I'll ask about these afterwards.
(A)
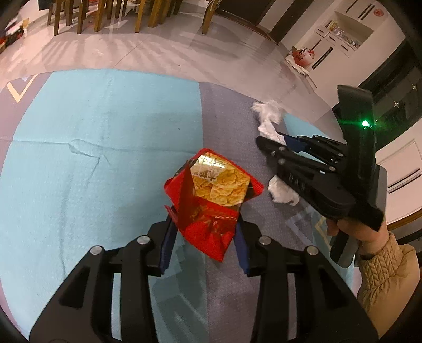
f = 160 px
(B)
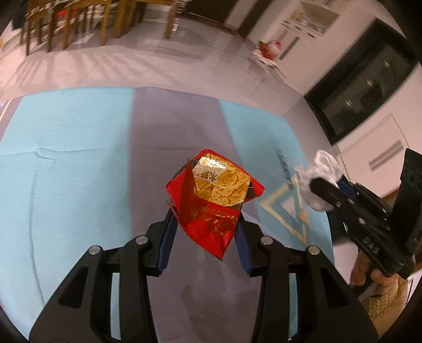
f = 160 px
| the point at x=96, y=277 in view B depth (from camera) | 51 mm |
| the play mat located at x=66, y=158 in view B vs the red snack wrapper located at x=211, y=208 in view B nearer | The red snack wrapper |
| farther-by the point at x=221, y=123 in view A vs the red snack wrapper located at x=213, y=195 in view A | 86 mm |
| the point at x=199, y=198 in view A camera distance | 99 mm |
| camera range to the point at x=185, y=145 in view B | 215 mm |
